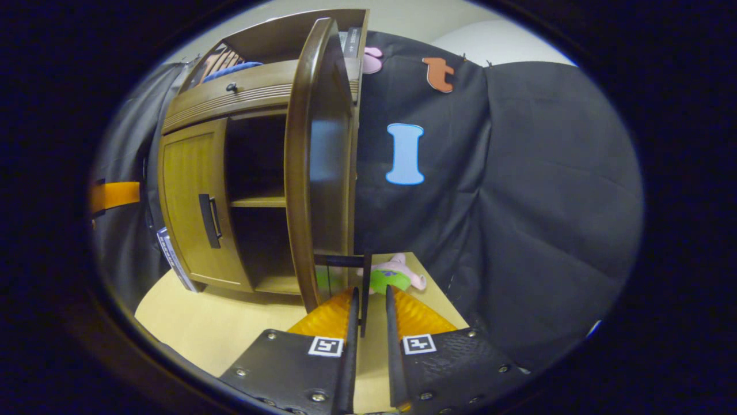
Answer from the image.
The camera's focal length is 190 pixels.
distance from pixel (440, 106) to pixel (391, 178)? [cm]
around 47.8 centimetres
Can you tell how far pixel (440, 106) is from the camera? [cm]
around 69.3 centimetres
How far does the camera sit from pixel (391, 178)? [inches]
around 31.4 inches
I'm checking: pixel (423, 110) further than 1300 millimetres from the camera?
no
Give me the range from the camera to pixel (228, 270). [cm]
around 39.9 centimetres
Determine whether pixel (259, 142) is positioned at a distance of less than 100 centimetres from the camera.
yes
